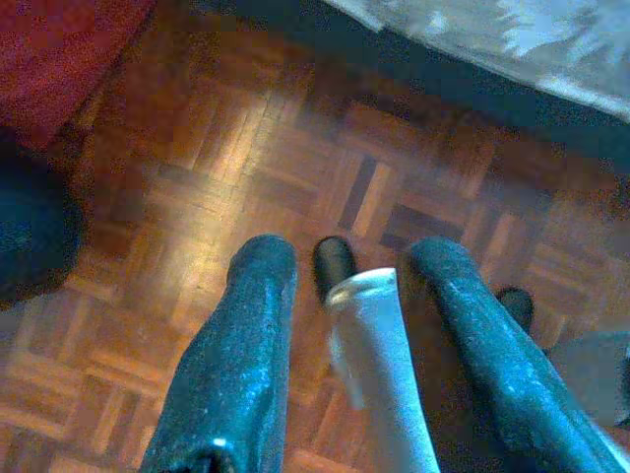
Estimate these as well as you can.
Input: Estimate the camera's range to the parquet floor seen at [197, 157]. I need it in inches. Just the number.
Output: 26
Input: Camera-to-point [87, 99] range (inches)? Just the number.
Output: 25
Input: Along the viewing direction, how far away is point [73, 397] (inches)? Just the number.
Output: 26
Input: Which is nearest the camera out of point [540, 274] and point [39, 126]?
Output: point [39, 126]
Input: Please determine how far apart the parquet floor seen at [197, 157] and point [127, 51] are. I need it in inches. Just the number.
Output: 8
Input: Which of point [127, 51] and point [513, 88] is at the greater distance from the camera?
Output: point [127, 51]
